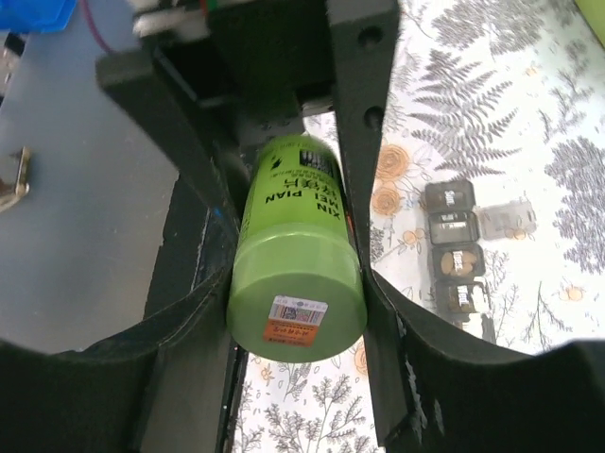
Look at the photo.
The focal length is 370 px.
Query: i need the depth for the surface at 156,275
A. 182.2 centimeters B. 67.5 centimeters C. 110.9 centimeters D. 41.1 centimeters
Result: D.
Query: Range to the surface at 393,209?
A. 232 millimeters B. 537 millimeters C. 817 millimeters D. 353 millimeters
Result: D.
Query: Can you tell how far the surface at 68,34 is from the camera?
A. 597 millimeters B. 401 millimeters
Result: A.
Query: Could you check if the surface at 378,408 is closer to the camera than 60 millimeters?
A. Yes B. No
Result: B.
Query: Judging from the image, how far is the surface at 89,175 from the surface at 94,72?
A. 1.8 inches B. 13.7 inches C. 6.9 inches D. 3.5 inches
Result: C.
